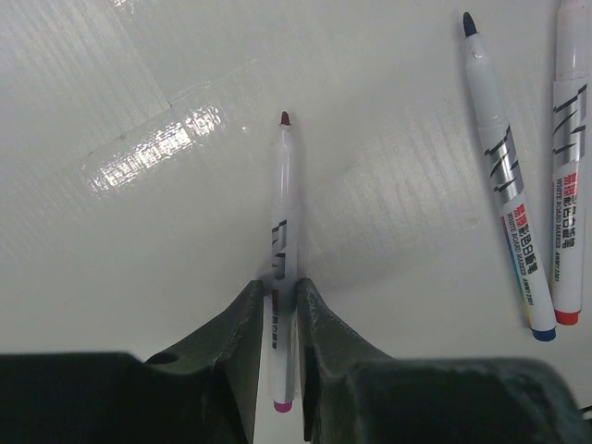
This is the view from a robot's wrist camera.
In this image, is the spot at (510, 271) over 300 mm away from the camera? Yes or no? No
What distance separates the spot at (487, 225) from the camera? I'd estimate 14.1 cm.
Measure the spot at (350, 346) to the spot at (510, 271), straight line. Best guess: 10.1 cm.
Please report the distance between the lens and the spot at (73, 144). Roughly 12.7 cm.
